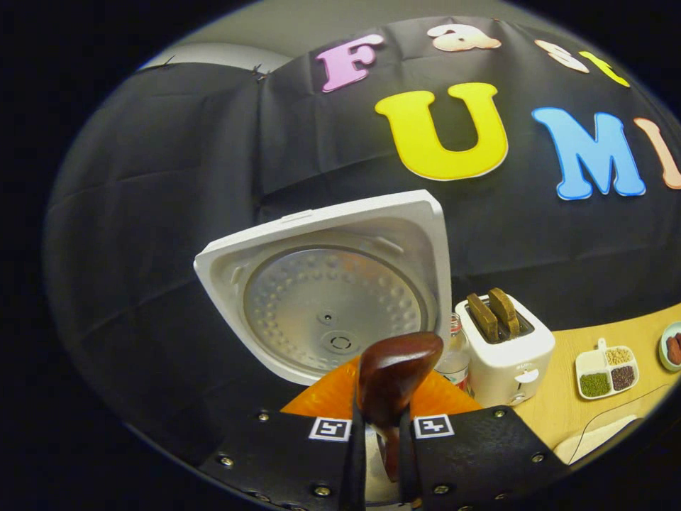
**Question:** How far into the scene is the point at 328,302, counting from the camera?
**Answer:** 198 mm

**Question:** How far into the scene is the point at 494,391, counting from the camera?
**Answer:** 213 mm

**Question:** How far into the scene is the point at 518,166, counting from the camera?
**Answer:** 388 mm

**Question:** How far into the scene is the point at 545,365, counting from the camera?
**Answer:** 180 mm

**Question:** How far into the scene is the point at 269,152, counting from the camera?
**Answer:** 694 mm

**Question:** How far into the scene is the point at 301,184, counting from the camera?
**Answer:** 666 mm

